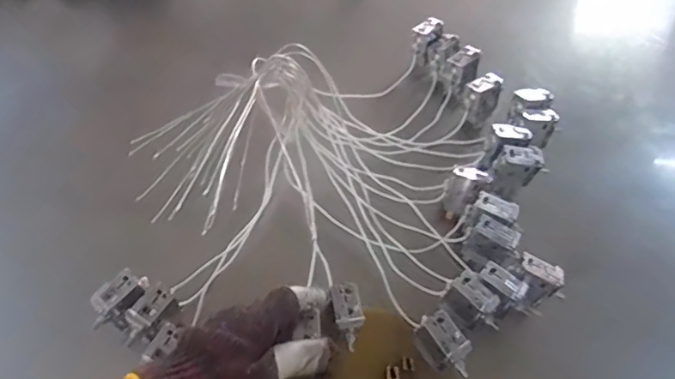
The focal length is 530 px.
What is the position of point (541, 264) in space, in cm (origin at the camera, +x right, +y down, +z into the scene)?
(18.3, 6.7, 49.4)

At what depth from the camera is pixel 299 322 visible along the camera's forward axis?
17.10 inches

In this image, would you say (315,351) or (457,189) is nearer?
(315,351)

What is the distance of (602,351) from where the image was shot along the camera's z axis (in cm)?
60.7

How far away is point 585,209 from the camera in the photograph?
64.6cm

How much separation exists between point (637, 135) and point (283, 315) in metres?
0.499

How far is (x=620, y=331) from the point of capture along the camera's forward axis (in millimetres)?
604

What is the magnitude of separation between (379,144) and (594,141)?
267mm

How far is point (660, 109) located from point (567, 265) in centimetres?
24.3

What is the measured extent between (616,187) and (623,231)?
0.050m

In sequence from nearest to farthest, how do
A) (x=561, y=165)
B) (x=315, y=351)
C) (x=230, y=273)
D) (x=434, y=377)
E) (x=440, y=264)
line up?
(x=315, y=351) < (x=434, y=377) < (x=440, y=264) < (x=230, y=273) < (x=561, y=165)

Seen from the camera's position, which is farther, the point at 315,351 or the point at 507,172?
the point at 507,172

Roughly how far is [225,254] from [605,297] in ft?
1.400

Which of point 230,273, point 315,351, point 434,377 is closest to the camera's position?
point 315,351

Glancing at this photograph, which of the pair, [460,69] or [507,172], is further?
[460,69]

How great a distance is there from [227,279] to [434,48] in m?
0.373

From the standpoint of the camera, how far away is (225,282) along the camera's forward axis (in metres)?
0.605

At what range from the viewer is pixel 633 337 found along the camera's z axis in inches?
23.35

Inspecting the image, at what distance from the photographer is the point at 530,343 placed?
2.102 ft

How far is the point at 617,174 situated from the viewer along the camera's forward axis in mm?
634

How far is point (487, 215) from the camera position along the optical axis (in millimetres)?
516

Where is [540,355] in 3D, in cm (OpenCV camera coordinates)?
(23.2, 19.1, 63.3)

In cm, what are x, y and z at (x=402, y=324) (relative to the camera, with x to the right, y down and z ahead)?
(5.9, 12.4, 49.5)
